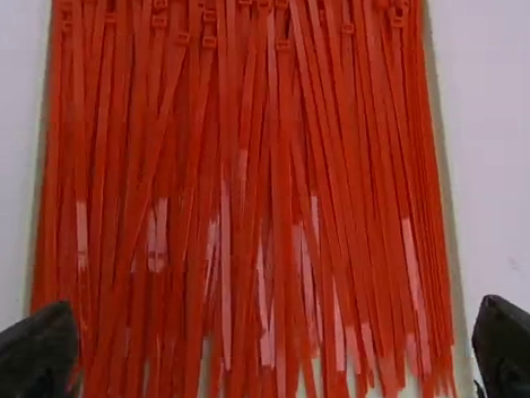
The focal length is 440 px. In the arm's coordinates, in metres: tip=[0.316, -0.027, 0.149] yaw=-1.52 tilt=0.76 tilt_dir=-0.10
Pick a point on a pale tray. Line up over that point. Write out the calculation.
Pale tray: pixel (445, 193)
Going straight down, the gripper lands at: (236, 306)
Error right in the picture ~ 0.140 m
Error up in the picture ~ 0.071 m
Picture right, in the arm's axes = (cos(yaw), sin(yaw)) = (cos(-1.52), sin(-1.52)) = (0.051, -0.999)
Picture up, in the arm's axes = (-sin(yaw), cos(yaw)) = (0.999, 0.051)
Move = error right * picture right + error up * picture up = 0.140 * (0.051, -0.999) + 0.071 * (0.999, 0.051) = (0.078, -0.136) m
Goal = tip + move = (0.316, -0.027) + (0.078, -0.136) = (0.394, -0.163) m
Distance to move = sqrt(0.078**2 + (-0.136)**2) = 0.157 m
Lined up before the move (within 0.02 m)? 0.157 >= 0.02, so no
